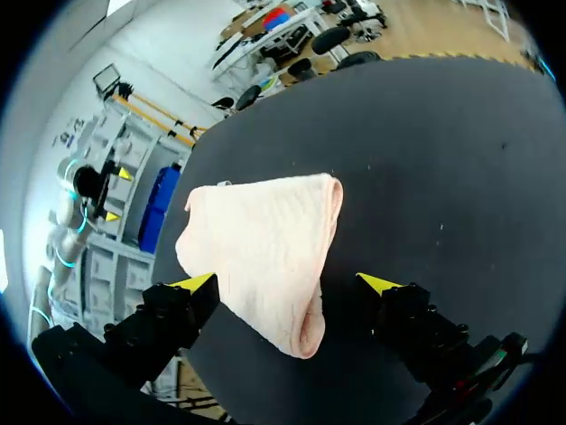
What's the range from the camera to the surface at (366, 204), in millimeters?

180

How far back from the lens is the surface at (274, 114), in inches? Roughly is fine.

15

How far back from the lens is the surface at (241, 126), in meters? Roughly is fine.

0.47

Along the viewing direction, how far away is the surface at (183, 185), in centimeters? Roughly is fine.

64

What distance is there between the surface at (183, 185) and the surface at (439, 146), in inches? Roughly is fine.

29

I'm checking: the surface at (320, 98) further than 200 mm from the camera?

yes

